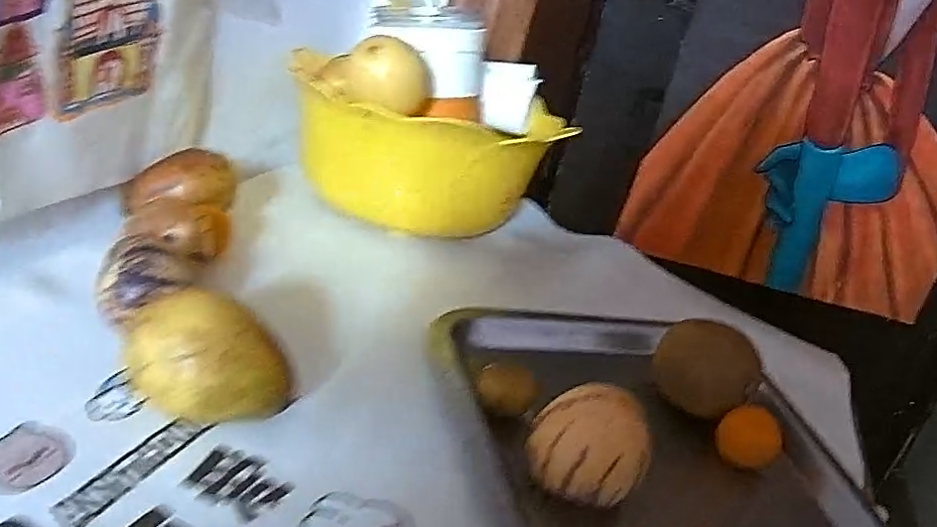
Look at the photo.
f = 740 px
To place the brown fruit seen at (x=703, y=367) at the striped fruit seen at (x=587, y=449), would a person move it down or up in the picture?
down
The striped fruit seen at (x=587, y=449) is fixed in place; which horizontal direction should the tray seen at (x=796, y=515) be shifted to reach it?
left
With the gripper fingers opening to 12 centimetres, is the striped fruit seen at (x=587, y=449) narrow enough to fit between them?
Yes
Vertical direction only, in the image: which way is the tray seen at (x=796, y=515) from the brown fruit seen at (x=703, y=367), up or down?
down
